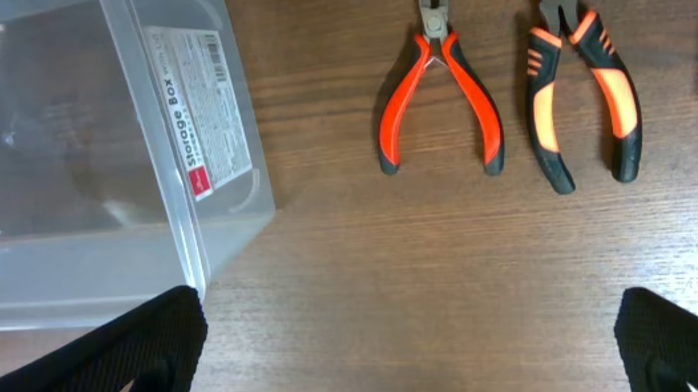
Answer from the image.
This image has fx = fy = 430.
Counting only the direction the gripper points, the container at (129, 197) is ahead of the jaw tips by 19.7 cm.
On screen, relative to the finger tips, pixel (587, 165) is higher.
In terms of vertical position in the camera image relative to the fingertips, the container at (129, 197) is further up.
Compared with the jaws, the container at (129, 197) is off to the left.
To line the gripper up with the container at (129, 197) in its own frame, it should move 20.5 cm to the left and 8.9 cm down.
